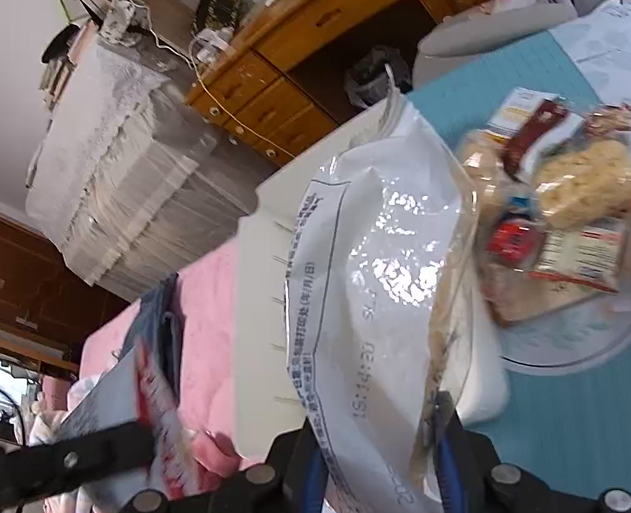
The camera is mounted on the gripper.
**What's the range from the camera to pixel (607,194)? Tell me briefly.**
The z-distance from the camera to pixel (607,194) is 210 mm.

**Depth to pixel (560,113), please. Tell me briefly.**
In camera coordinates, pixel (560,113) has a depth of 280 mm.

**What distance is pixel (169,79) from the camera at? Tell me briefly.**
The depth at pixel (169,79) is 1318 mm.

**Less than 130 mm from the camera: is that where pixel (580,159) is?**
No

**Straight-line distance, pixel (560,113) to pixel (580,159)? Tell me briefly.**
The Euclidean distance from pixel (560,113) to pixel (580,159) measures 75 mm.

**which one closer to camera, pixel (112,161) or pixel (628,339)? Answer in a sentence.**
For pixel (112,161) versus pixel (628,339), closer to the camera is pixel (628,339).

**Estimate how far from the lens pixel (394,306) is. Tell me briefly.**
The z-distance from the camera to pixel (394,306) is 96 mm.

